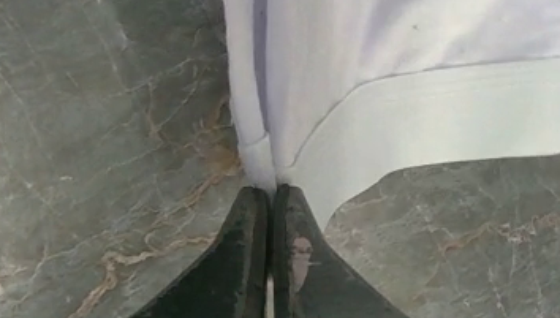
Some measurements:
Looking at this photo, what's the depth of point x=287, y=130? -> 14.9 cm
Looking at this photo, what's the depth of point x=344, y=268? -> 10.0 cm
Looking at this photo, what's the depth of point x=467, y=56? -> 21.9 cm
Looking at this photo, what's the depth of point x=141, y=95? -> 21.1 cm
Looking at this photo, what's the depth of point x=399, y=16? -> 21.2 cm
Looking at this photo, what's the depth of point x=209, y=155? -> 21.8 cm
